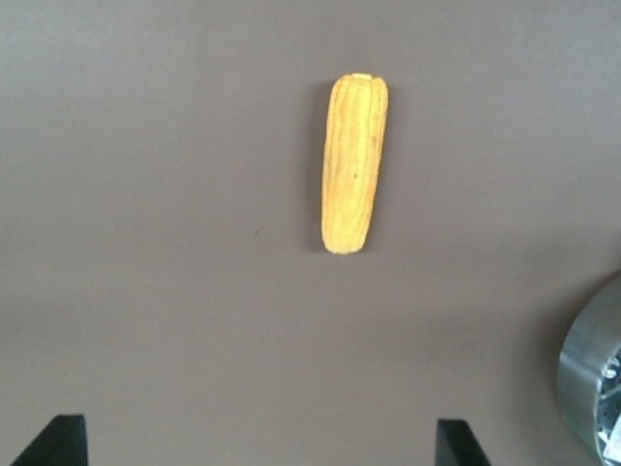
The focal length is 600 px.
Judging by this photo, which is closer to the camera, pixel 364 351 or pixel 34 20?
pixel 34 20

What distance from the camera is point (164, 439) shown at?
60.1 centimetres

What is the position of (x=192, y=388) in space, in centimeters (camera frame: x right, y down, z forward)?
(-11.7, 15.4, 59.0)

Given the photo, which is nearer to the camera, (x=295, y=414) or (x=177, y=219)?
(x=177, y=219)

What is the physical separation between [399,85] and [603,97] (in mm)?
191

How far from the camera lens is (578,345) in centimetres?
56.6

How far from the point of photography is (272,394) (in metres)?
0.595

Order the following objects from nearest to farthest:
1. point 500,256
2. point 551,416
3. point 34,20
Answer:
point 34,20, point 500,256, point 551,416

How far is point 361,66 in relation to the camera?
532mm

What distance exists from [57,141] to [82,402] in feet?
0.843

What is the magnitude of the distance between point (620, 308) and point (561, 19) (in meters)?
0.267

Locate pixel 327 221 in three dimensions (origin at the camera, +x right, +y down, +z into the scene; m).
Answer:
(0.015, -0.010, 0.526)

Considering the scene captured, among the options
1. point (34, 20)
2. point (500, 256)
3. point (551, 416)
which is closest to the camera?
point (34, 20)

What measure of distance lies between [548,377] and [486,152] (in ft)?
0.785

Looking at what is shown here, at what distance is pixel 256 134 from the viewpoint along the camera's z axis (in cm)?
54.1

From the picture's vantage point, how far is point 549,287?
1.911ft

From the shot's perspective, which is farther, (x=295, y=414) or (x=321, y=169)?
(x=295, y=414)

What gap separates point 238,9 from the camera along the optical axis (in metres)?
0.517

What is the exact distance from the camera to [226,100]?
533 mm

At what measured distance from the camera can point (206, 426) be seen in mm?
600

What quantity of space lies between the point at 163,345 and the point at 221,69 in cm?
26.9

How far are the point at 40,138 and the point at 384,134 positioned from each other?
312 mm

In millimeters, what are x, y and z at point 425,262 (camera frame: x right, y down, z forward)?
(110, 28, 572)
